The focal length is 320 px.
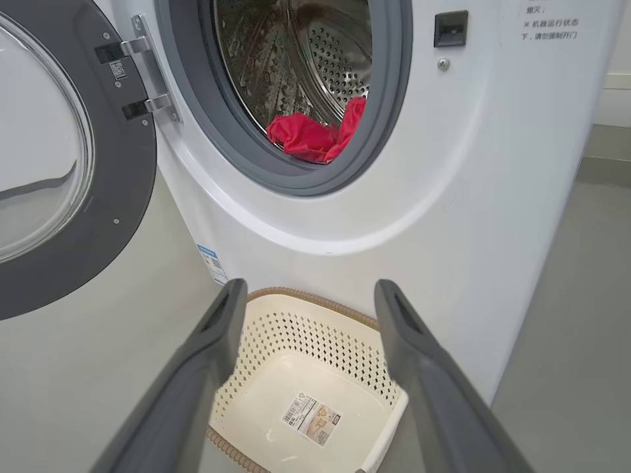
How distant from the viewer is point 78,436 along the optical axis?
1.695 feet

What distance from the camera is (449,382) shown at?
6.8 cm

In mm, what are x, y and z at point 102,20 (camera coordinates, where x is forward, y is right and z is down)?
(413, -272, -278)

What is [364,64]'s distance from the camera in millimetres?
646

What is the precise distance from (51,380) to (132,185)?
48.2 centimetres

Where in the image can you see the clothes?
(314, 134)

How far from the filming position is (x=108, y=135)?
0.453m

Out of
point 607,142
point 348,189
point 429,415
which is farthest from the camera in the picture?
point 607,142

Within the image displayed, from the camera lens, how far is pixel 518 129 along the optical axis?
0.237m

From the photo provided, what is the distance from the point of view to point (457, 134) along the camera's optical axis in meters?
0.276

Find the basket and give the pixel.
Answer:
(300, 328)

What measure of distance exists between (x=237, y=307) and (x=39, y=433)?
2.412 ft

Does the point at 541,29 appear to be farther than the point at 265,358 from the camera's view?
No

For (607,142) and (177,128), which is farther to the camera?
(607,142)

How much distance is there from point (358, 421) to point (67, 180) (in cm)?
55.9

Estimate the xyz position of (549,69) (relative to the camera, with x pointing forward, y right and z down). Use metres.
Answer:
(0.211, 0.145, -0.104)

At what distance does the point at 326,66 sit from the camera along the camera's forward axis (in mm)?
696

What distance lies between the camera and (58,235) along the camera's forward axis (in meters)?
0.449

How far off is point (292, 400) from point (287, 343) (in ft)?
0.337
